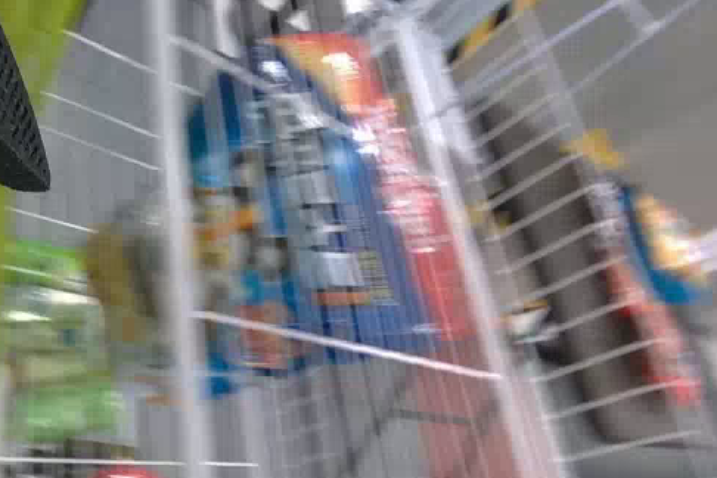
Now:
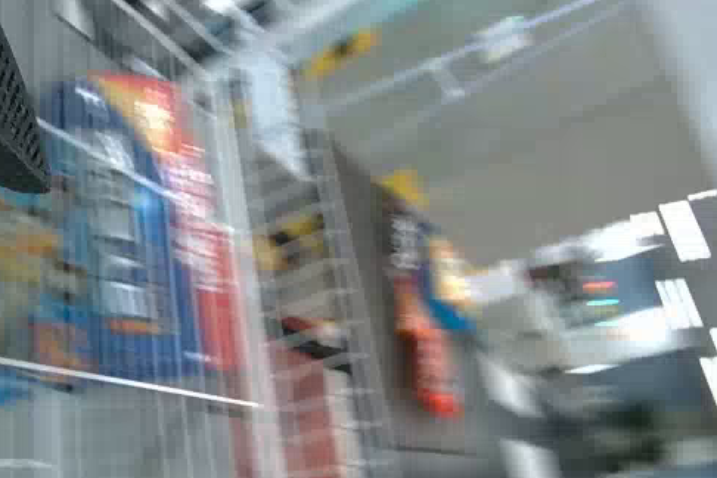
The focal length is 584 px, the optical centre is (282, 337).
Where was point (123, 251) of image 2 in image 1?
[325, 216]
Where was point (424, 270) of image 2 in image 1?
[634, 237]
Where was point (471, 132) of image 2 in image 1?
[675, 69]
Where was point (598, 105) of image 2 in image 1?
out of view
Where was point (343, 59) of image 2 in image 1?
[502, 28]
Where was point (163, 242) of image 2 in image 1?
[367, 203]
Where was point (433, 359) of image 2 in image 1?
[659, 337]
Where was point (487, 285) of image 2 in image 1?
[711, 249]
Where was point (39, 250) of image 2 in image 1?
[239, 228]
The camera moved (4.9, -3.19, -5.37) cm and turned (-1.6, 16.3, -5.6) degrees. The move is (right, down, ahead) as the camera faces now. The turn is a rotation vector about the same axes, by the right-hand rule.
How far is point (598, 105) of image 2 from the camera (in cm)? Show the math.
Match in image 1: out of view, so can't triangulate
Estimated depth ≈ 154.5 cm
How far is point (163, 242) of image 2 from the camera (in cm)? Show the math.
Match in image 1: (367, 203)
Lens distortion: small
With the camera's turn undone = (367, 203) rotated by (1.6, -16.3, 5.6) degrees = (214, 187)
Parallax in y = 187 - 242 = -55 px
Pixels from centre = 187 - 337 = -150 px
Depth = (focal length · move down - pixels from centre · move ahead) / parallax = (584 · (-3.19) - (-150) · (-5.37)) / (-55) = (-1862.96 - 805.5) / (-55) = -2668.46 / (-55) = 48.5 cm
